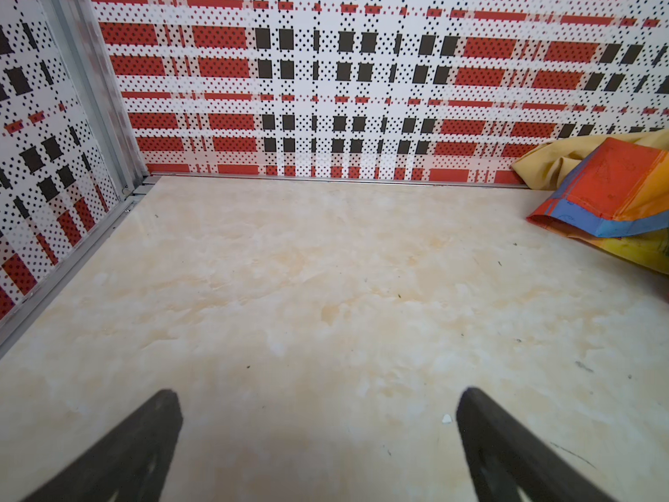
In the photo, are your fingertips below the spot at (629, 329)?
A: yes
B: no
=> A
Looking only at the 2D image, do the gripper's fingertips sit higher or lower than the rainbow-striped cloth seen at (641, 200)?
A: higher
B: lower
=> B
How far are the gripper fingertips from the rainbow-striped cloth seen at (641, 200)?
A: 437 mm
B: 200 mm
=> A
